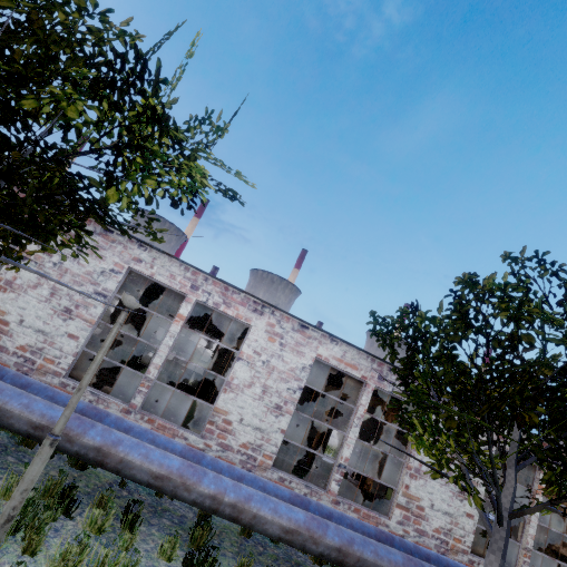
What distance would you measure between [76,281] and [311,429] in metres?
17.3

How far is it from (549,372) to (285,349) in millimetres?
6673

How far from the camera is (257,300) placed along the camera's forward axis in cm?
1009

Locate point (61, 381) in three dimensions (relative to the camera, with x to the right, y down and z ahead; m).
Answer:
(-5.41, 2.39, 8.53)

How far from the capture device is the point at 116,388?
15914 millimetres

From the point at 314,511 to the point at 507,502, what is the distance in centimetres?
345

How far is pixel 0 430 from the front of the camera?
702 cm

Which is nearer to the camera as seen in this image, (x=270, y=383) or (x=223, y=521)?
(x=223, y=521)

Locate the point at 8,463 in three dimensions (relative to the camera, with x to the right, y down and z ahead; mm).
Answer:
(-4761, 3120, 6032)

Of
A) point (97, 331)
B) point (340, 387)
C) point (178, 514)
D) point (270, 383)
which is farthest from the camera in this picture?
point (97, 331)

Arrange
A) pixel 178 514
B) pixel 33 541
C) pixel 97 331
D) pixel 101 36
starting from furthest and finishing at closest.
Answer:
1. pixel 97 331
2. pixel 178 514
3. pixel 33 541
4. pixel 101 36

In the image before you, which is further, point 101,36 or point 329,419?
point 329,419

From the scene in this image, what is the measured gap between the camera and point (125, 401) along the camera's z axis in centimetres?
956

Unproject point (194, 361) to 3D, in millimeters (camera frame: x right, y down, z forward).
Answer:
(-7728, 6731, 30525)

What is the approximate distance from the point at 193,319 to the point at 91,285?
12.1 metres

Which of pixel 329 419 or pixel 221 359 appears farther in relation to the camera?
pixel 221 359

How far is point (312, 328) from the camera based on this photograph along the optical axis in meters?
10.3

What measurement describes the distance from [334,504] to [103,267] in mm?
8782

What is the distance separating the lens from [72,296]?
8.93 meters

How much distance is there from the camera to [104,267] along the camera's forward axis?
9236 mm

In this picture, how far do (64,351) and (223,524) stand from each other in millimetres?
5503

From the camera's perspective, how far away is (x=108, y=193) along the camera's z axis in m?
4.55

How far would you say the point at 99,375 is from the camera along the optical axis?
666 inches
